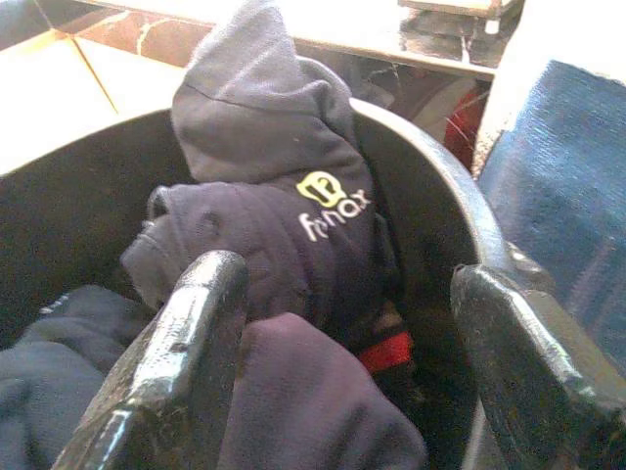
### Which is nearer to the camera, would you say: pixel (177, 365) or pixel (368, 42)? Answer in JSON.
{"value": "pixel (177, 365)"}

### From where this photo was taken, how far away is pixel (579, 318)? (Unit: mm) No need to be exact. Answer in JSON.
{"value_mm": 310}

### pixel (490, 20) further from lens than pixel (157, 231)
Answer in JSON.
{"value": true}

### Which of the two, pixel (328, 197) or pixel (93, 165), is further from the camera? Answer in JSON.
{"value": "pixel (93, 165)"}

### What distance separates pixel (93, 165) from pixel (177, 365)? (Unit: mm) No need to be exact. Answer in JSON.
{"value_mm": 259}

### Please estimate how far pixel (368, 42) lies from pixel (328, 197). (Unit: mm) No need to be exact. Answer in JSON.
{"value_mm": 290}

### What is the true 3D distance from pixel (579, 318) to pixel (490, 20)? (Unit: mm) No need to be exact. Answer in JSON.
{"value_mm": 293}

